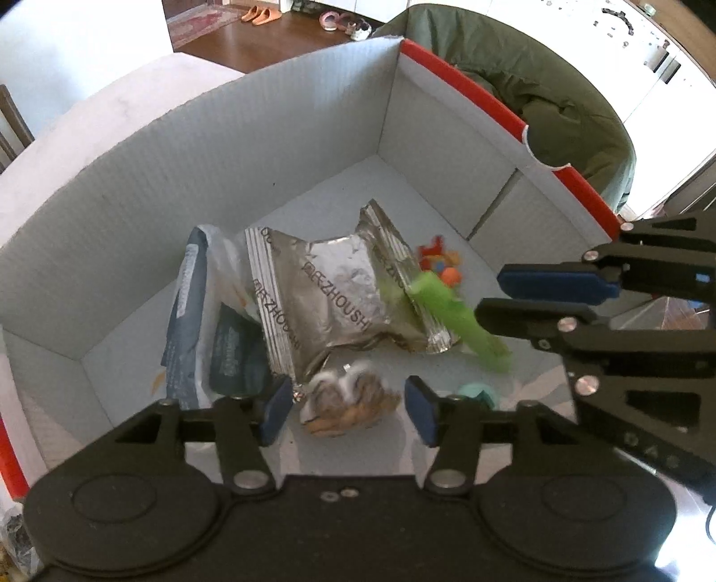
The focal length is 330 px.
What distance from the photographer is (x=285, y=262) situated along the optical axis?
6.63 inches

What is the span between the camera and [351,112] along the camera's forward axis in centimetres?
18.6

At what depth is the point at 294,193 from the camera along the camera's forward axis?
219 mm

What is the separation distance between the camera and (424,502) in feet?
0.172

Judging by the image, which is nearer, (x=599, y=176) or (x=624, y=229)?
(x=624, y=229)

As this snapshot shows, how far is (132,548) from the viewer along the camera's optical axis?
0.033 meters

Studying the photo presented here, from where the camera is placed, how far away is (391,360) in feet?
0.633

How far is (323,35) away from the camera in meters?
1.551

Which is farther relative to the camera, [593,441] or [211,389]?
[211,389]

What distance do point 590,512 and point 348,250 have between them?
0.495 feet

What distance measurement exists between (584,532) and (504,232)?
0.188m

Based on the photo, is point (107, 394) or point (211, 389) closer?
point (211, 389)

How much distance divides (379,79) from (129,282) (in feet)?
0.638

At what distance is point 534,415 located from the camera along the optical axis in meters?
0.083

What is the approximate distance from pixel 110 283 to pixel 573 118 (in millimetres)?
581

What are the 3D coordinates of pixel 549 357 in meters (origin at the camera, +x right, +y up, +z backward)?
(0.137, -0.036, -0.203)

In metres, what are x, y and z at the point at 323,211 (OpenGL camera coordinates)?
(-0.020, 0.065, -0.224)
